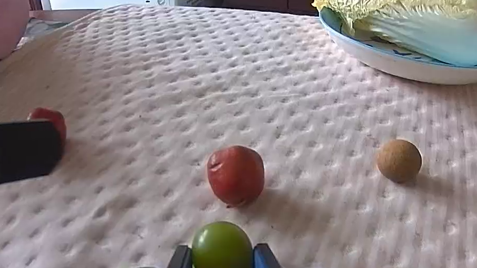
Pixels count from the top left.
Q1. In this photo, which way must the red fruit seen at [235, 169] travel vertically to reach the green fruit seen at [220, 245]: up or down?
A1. down

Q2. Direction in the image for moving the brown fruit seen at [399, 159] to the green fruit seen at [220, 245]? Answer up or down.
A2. down

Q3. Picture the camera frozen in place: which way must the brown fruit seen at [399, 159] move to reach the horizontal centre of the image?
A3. left

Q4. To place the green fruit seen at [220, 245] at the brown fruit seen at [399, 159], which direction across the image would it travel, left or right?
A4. right

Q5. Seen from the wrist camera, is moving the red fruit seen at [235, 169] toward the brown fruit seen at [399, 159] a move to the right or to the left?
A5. right

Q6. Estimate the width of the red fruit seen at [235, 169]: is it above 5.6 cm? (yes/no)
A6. no

